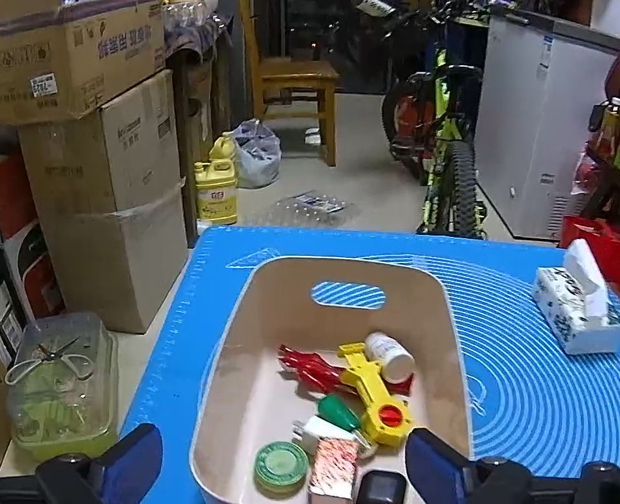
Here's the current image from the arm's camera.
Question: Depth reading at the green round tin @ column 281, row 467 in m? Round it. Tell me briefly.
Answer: Roughly 0.41 meters.

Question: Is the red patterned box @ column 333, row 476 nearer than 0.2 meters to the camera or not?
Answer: nope

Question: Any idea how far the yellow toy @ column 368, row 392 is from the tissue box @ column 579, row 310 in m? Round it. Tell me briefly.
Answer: I'd say 0.32 meters.

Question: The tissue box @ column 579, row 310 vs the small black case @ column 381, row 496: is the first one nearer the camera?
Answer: nope

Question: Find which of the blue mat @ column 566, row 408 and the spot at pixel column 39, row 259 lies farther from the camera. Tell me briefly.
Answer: The more distant is the spot at pixel column 39, row 259.

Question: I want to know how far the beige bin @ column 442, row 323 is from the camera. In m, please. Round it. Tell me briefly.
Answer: Depth: 0.47 meters.

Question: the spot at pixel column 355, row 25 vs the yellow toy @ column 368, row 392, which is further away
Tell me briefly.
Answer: Looks like the spot at pixel column 355, row 25.

